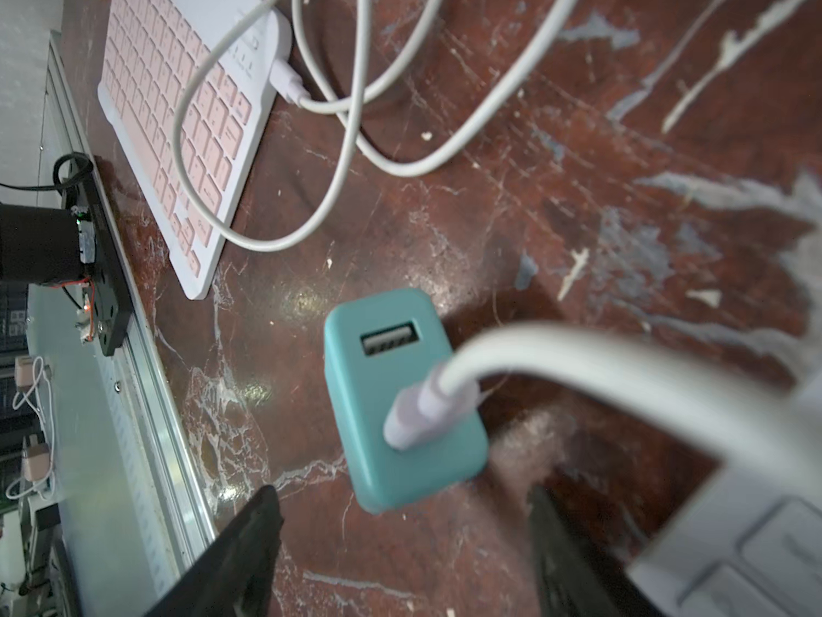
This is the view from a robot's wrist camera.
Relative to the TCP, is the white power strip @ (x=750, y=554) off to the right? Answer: yes
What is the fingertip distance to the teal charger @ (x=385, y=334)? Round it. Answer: 2 in
